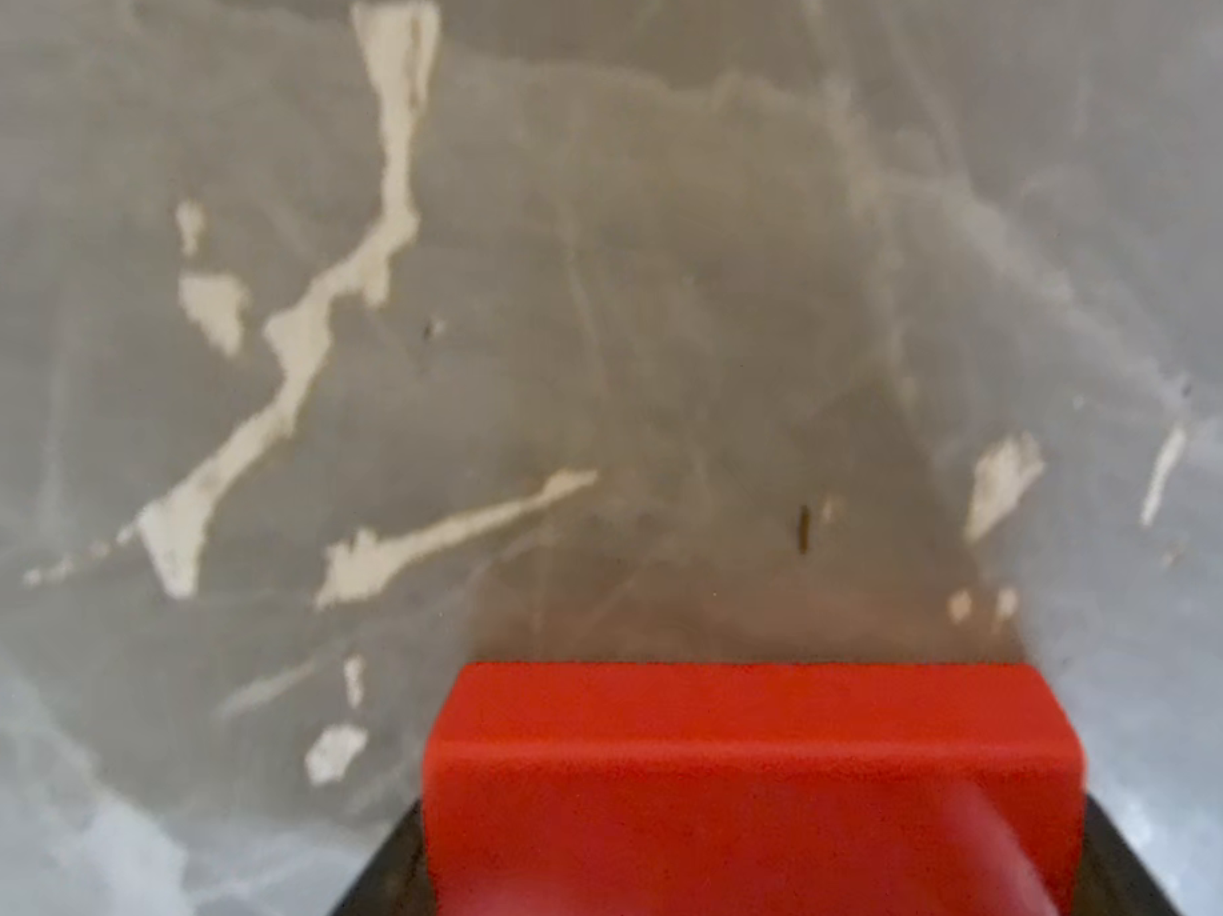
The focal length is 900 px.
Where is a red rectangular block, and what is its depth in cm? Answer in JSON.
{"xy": [726, 852], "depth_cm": 7.8}
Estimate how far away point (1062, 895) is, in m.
0.08
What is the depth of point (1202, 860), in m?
0.10
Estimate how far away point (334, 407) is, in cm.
8.5
